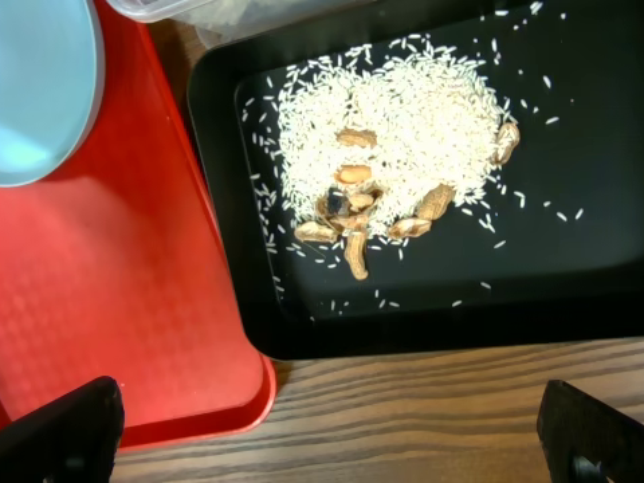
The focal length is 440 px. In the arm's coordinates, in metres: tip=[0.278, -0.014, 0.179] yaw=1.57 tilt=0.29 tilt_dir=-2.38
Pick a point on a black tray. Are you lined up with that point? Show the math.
Black tray: at (643, 269)
Going straight down, the gripper lands at: (391, 233)
Offset right in the picture ≈ 0.143 m
Offset up in the picture ≈ -0.013 m
Picture right, in the arm's axes = (cos(yaw), sin(yaw)) = (cos(1.57), sin(1.57)) = (0.001, 1.000)
Picture up, in the arm's axes = (-sin(yaw), cos(yaw)) = (-1.000, 0.001)
Move = offset right · picture right + offset up · picture up = 0.143 · (0.001, 1.000) + (-0.013) · (-1.000, 0.001) = (0.013, 0.143) m
Target = tip + move = (0.278, -0.014) + (0.013, 0.143) = (0.291, 0.129) m
Length of the move = √(0.013² + 0.143²) = 0.144 m
Lined up (within 0.02 m)? 0.144 ≥ 0.02, so no
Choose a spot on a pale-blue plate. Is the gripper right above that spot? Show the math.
Pale-blue plate: at (4, 61)
Going straight down, the gripper lands at: (391, 233)
Offset right in the picture ≈ -0.279 m
Offset up in the picture ≈ 0.111 m
Picture right, in the arm's axes = (cos(yaw), sin(yaw)) = (cos(1.57), sin(1.57)) = (0.001, 1.000)
Picture up, in the arm's axes = (-sin(yaw), cos(yaw)) = (-1.000, 0.001)
Move = offset right · picture right + offset up · picture up = -0.279 · (0.001, 1.000) + 0.111 · (-1.000, 0.001) = (-0.111, -0.279) m
Target = tip + move = (0.278, -0.014) + (-0.111, -0.279) = (0.167, -0.293) m
Length of the move = √((-0.111)² + (-0.279)²) = 0.300 m
Lined up (within 0.02 m)? 0.300 ≥ 0.02, so no
